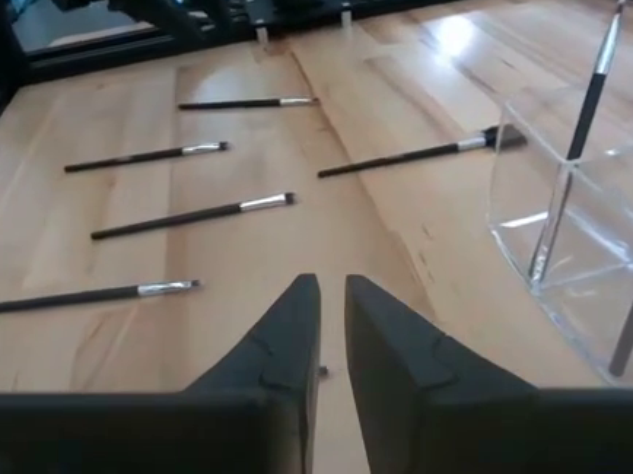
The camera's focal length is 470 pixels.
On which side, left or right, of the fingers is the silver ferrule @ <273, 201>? left
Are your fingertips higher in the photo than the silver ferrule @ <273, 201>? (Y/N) N
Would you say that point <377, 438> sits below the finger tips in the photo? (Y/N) Y
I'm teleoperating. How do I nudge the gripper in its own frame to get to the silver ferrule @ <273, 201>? left: 2.0 centimetres, down: 5.0 centimetres and forward: 21.1 centimetres
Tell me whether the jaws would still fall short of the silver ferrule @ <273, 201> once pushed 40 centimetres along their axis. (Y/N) N
